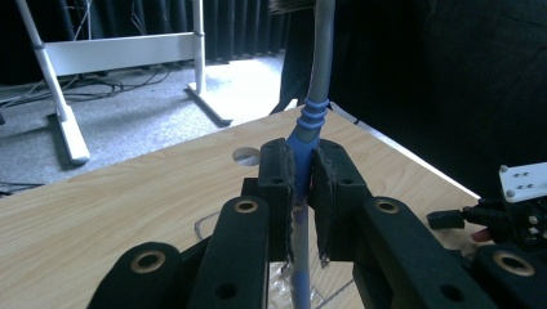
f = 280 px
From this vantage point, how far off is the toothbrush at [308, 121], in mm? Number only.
95

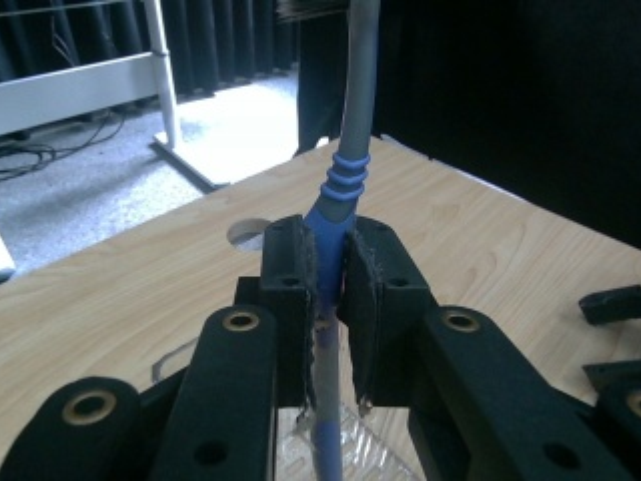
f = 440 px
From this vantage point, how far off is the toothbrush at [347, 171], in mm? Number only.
93

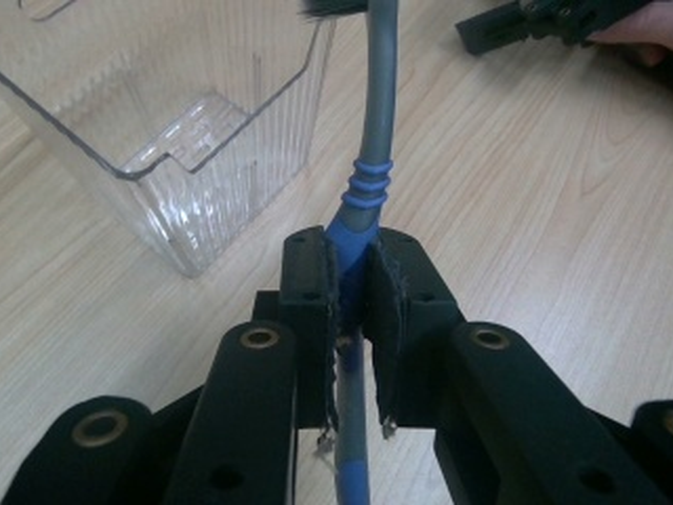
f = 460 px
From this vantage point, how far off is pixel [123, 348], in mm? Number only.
209

